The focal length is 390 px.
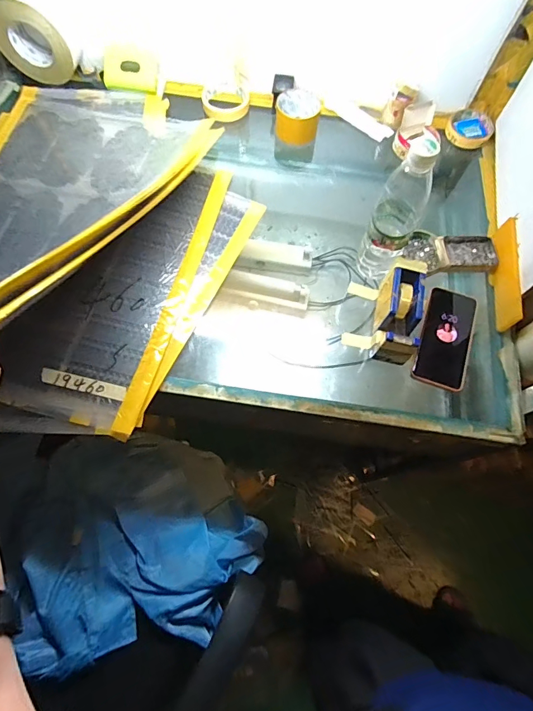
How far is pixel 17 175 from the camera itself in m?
0.69

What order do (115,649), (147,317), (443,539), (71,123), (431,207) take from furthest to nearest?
1. (443,539)
2. (431,207)
3. (71,123)
4. (115,649)
5. (147,317)

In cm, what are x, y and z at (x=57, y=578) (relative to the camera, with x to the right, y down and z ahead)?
(-35.7, 38.0, 66.9)

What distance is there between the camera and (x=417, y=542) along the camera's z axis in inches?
47.10

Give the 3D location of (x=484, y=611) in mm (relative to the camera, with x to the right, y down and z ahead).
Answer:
(611, 718, 1100)

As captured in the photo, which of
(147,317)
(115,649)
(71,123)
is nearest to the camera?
(147,317)

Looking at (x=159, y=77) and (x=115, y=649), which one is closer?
(x=115, y=649)

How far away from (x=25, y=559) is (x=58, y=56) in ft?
3.06

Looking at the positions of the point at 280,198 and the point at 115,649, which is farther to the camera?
the point at 280,198

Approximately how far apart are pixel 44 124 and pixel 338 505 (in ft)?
4.02

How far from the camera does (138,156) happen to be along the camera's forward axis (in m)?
0.70

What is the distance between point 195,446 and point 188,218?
475mm

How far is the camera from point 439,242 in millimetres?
649

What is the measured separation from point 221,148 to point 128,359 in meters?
0.64

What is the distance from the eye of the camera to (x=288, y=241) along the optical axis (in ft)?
2.88

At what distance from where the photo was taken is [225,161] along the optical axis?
978 millimetres

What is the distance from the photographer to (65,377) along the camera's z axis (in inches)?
21.82

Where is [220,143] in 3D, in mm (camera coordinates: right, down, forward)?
(-109, -506, 938)

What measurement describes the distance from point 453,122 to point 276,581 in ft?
4.08

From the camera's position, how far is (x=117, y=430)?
53.1 centimetres

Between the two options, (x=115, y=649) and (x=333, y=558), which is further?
(x=333, y=558)

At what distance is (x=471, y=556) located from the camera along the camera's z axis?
44.32 inches

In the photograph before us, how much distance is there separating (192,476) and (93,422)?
27.4 centimetres
